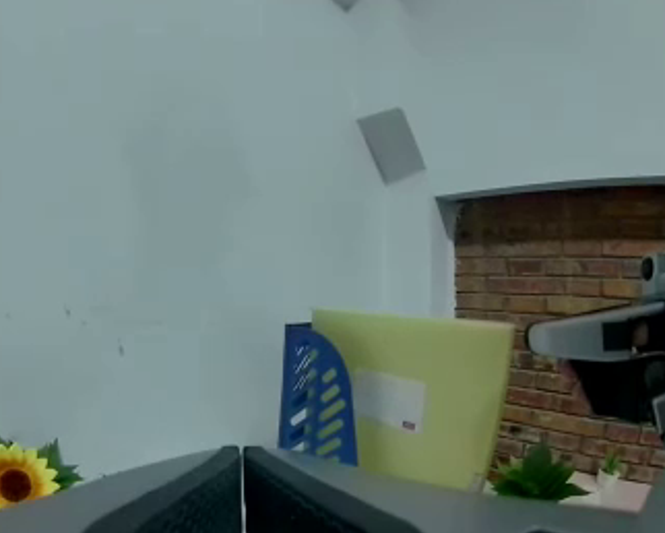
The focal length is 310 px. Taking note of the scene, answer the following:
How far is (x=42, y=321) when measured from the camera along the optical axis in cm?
27.9

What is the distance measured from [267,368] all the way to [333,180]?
501 millimetres

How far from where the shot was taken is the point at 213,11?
21.15 inches

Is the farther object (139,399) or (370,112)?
(370,112)

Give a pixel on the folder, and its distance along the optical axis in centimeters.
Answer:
(409, 395), 33.3 centimeters

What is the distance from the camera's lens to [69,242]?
12.49 inches

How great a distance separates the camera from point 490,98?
916mm

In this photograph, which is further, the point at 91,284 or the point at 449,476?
the point at 91,284

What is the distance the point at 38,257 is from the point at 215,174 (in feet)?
1.081

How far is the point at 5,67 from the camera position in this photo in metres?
0.238

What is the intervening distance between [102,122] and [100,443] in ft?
1.606

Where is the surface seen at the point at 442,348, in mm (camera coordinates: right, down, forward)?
(116, 81, 324)

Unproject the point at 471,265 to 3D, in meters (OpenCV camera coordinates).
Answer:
(0.482, -0.008, 1.104)

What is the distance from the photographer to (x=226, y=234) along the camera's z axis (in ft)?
1.754

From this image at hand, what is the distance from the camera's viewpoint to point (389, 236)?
103.3cm

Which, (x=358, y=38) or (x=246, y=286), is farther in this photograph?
(x=358, y=38)

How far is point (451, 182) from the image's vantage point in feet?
3.179

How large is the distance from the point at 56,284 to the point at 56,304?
0.093 feet
